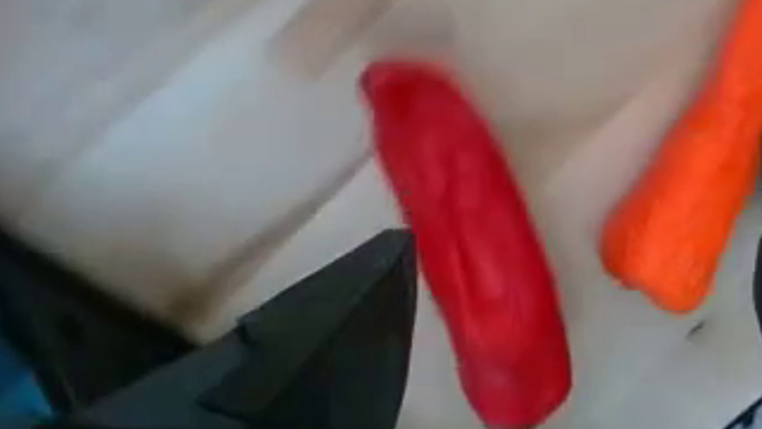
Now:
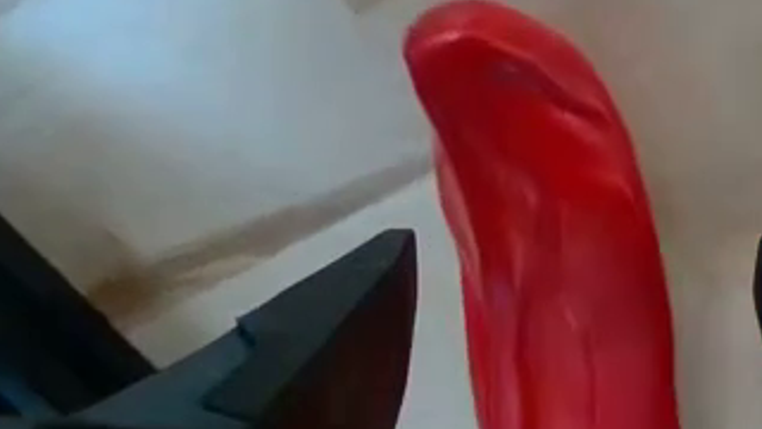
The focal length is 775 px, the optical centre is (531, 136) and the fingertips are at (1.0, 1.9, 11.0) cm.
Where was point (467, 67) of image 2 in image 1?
[397, 90]
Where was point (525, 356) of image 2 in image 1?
[456, 236]
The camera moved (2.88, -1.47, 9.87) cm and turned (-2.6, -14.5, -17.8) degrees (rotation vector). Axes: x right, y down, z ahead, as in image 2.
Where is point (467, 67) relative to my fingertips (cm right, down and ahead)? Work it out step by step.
Match in image 1: (397, 90)
Lens distortion: small
With the camera's turn undone = (397, 90) rotated by (2.6, 14.5, 17.8) degrees = (617, 47)
Disparity in x = 617 - 467 = 150 px
Pixels from centre = 617 - 531 = 86 px
Depth = (focal length × move right - pixels from centre × move ahead) / disparity = (775 × 2.88 - 86 × 9.87) / 150 = (2232 - 848.82) / 150 = 1383.18 / 150 = 9.2 cm
Right of the camera = (x - centre x) × depth / focal length = (467 - 531) × 9.2 / 775 = -0.8 cm
Down from the camera = (y - centre y) × depth / focal length = (67 - 136) × 9.2 / 775 = -0.8 cm
From the fingertips = (right, down, depth) - fingertips = (-0.8, -0.8, 9.2) - (1.0, 1.9, 11.0) = (-1.8, -2.7, -1.8) cm
Is that point where the fingertips would close? no
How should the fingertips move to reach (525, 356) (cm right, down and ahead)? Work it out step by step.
Match in image 1: (456, 236)
Lens distortion: small
With the camera's turn undone = (456, 236) rotated by (2.6, 14.5, 17.8) degrees = (628, 204)
Disparity in y = 204 - 356 = -152 px
Pixels from centre = 204 - 136 = 68 px
Depth = (focal length × move down - pixels from centre × move ahead) / disparity = (775 × (-1.47) - 68 × 9.87) / (-152) = (-1139.25 - 671.16) / (-152) = -1810.41 / (-152) = 11.9 cm
Right of the camera = (x - centre x) × depth / focal length = (525 - 531) × 11.9 / 775 = -0.1 cm
Down from the camera = (y - centre y) × depth / focal length = (356 - 136) × 11.9 / 775 = 3.4 cm
From the fingertips = (right, down, depth) - fingertips = (-0.1, 3.4, 11.9) - (1.0, 1.9, 11.0) = (-1.1, 1.5, 0.9) cm
Is that point where the fingertips would close? maybe
